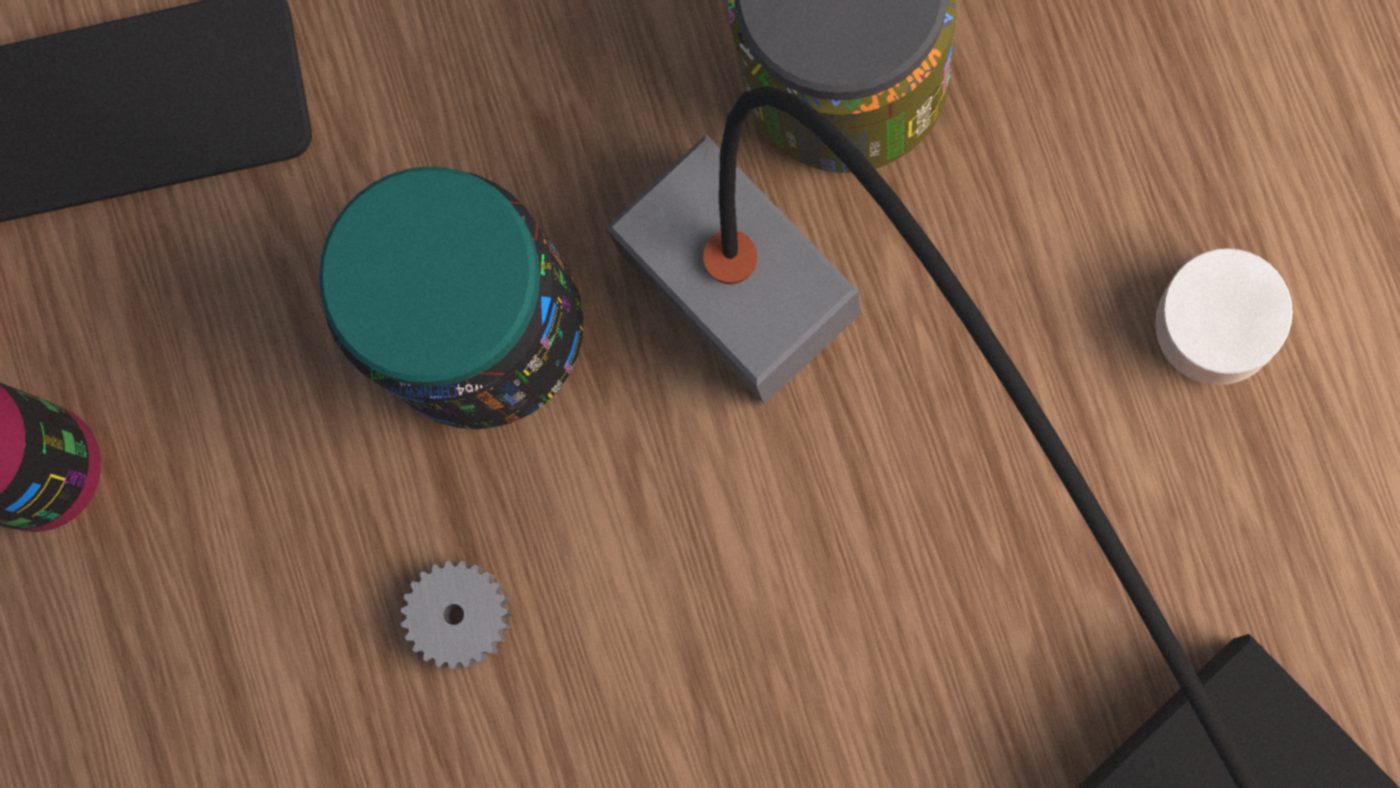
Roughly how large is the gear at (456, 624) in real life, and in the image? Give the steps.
Real size ≈ 4.1 cm
Endpoints: (456, 564), (456, 669)
Size in the image = 669 − 564 = 105 px
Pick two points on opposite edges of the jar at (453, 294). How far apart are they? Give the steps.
Real size ≈ 8.4 cm
Endpoints: (389, 390), (517, 201)
Size in the image = √((517 − 389)² + (390 − 201)²) = 228 px
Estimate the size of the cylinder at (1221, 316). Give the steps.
Real size ≈ 5.3 cm
Endpoints: (1173, 365), (1271, 267)
Size in the image = √((1271 − 1173)² + (365 − 267)²) = 139 px
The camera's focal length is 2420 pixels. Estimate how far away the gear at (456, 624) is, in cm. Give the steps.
Depth = focal length × real size / size in the image = 2420 × 4.1 / 105 = 94.5 cm
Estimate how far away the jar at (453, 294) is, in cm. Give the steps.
Depth = focal length × real size / size in the image = 2420 × 8.4 / 228 = 89.2 cm
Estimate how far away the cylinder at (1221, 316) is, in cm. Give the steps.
Depth = focal length × real size / size in the image = 2420 × 5.3 / 139 = 92.3 cm
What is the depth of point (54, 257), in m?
0.998
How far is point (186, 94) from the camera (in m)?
0.994
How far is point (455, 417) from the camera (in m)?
0.932
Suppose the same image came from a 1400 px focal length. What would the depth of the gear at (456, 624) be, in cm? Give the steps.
Depth = focal length × real size / size in the image = 1400 × 4.1 / 105 = 54.7 cm
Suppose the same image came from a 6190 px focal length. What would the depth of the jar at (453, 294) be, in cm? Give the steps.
Depth = focal length × real size / size in the image = 6190 × 8.4 / 228 = 228.1 cm
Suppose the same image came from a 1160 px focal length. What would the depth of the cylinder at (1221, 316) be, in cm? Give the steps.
Depth = focal length × real size / size in the image = 1160 × 5.3 / 139 = 44.2 cm
